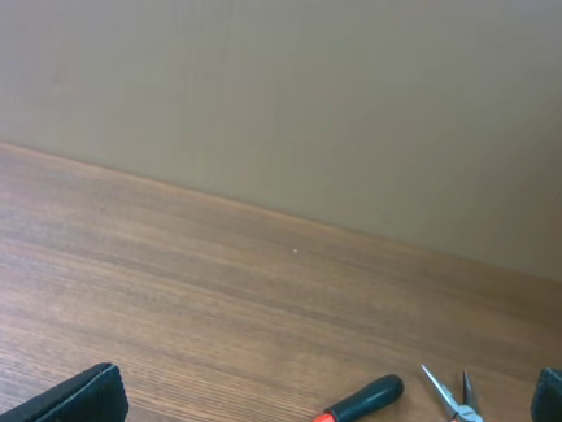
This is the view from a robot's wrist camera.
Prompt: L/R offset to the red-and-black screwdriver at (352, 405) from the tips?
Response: 0.7 inches right

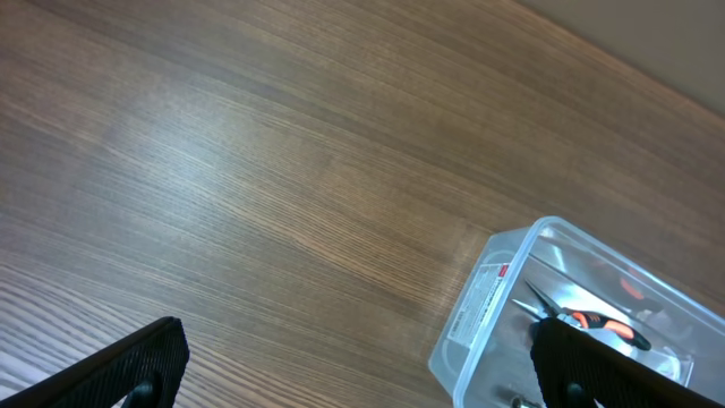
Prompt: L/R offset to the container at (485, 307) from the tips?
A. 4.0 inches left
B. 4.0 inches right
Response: B

